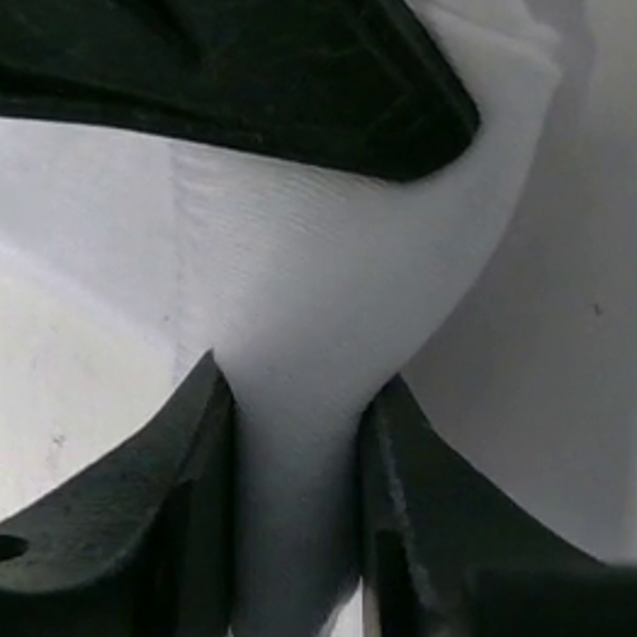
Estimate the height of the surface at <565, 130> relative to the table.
0.0 cm
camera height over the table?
14.5 cm
